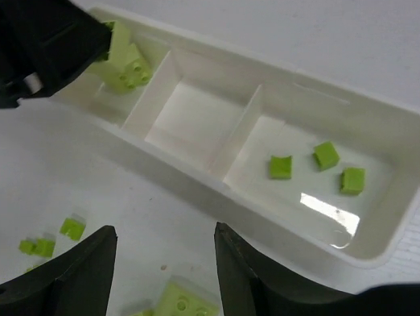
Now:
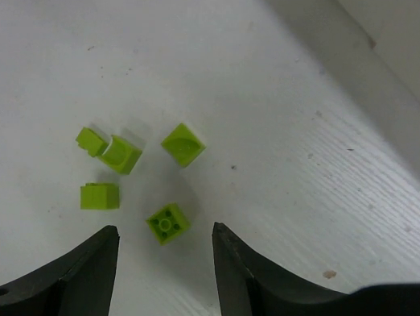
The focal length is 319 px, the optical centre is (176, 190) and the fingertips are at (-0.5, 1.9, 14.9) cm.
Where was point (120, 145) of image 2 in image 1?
[41, 242]
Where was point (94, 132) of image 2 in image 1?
[28, 241]
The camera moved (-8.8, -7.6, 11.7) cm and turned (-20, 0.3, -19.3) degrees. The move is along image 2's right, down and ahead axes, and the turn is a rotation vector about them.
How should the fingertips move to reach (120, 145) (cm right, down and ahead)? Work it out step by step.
Same point in image 1: (41, 242)
Lens distortion: small
With the camera's turn undone = (41, 242) rotated by (20, -0.3, 19.3) degrees = (44, 82)
Parallax in x = 44 - 120 = -76 px
Pixels from centre = 44 - 176 = -132 px
Depth = (focal length * move right - pixels from centre * move ahead) / parallax = (319 * (-8.8) - (-132) * 11.7) / (-76) = (-2807.2 - (-1544.4)) / (-76) = -1262.8 / (-76) = 16.6 cm
Right of the camera = (x - centre x) * depth / focal length = (120 - 176) * 16.6 / 319 = -2.9 cm
Down from the camera = (y - centre y) * depth / focal length = (145 - 190) * 16.6 / 319 = -2.3 cm
Offset = (right, down, depth) - fingertips = (-2.9, -2.3, 16.6) - (-0.5, 1.9, 14.9) = (-2.4, -4.2, 1.7) cm
Would the fingertips close on that exact spot? no
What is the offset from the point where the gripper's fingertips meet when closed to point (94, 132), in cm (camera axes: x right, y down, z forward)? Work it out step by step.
Same point in image 1: (28, 241)
Lens distortion: small
With the camera's turn undone = (28, 241) rotated by (20, -0.3, 19.3) degrees = (31, 76)
Parallax in x = 31 - 94 = -63 px
Pixels from centre = 31 - 176 = -145 px
Depth = (focal length * move right - pixels from centre * move ahead) / parallax = (319 * (-8.8) - (-145) * 11.7) / (-63) = (-2807.2 - (-1696.5)) / (-63) = -1110.7 / (-63) = 17.6 cm
Right of the camera = (x - centre x) * depth / focal length = (94 - 176) * 17.6 / 319 = -4.5 cm
Down from the camera = (y - centre y) * depth / focal length = (132 - 190) * 17.6 / 319 = -3.2 cm
Offset = (right, down, depth) - fingertips = (-4.5, -3.2, 17.6) - (-0.5, 1.9, 14.9) = (-4.0, -5.1, 2.7) cm
Would the fingertips close on that exact spot? no
